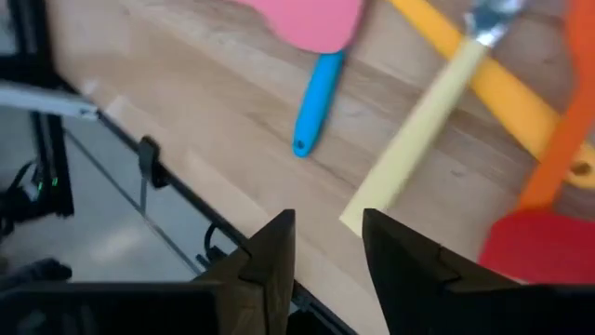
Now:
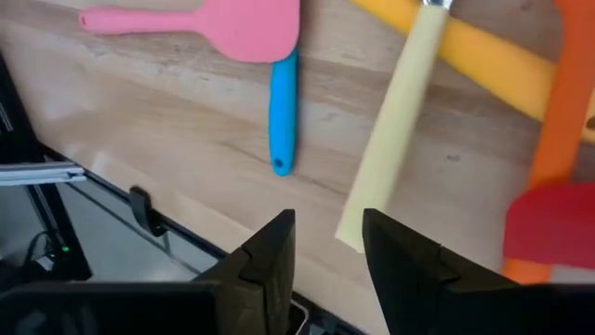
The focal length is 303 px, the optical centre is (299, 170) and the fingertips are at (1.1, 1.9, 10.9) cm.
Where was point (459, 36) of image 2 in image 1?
[490, 73]
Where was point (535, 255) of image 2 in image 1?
[506, 266]
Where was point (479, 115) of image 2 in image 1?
[487, 143]
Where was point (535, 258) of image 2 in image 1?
[505, 267]
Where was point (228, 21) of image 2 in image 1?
[290, 7]
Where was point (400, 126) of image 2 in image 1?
[421, 136]
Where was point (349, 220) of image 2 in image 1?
[353, 210]
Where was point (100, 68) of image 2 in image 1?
[146, 17]
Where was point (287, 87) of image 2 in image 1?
[327, 79]
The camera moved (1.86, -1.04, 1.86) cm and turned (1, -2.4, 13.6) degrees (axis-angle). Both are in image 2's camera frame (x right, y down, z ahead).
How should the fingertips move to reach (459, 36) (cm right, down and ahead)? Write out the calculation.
Same point in image 1: (490, 73)
Lens distortion: small
Corrected for the turn = (490, 73) rotated by (-1, 2.4, -13.6) degrees = (478, 32)
Parallax in x = 478 - 459 = 19 px
Pixels from centre = 478 - 299 = 179 px
Depth = (focal length × move right - pixels from centre × move ahead) / parallax = (303 × 1.86 - 179 × 1.86) / 19 = (563.58 - 332.94) / 19 = 230.64 / 19 = 12.1 cm
Right of the camera = (x - centre x) × depth / focal length = (459 - 299) × 12.1 / 303 = 6.4 cm
Down from the camera = (y - centre y) × depth / focal length = (36 - 170) × 12.1 / 303 = -5.4 cm
Offset = (right, down, depth) - fingertips = (6.4, -5.4, 12.1) - (1.1, 1.9, 10.9) = (5.3, -7.3, 1.2) cm
Would closing now pinch that exact spot? no
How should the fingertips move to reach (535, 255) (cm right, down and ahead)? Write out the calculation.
Same point in image 1: (506, 266)
Lens distortion: small
Corrected for the turn = (506, 266) rotated by (-1, 2.4, -13.6) degrees = (544, 220)
Parallax in y = 220 - 255 = -35 px
Pixels from centre = 220 - 170 = 50 px
Depth = (focal length × move down - pixels from centre × move ahead) / parallax = (303 × (-1.04) - 50 × 1.86) / (-35) = (-315.12 - 93) / (-35) = -408.12 / (-35) = 11.7 cm
Right of the camera ≈ 9.3 cm
Down from the camera ≈ 3.3 cm
Offset = (right, down, depth) - fingertips = (9.3, 3.3, 11.7) - (1.1, 1.9, 10.9) = (8.2, 1.4, 0.8) cm
Would closing now pinch that exact spot? no
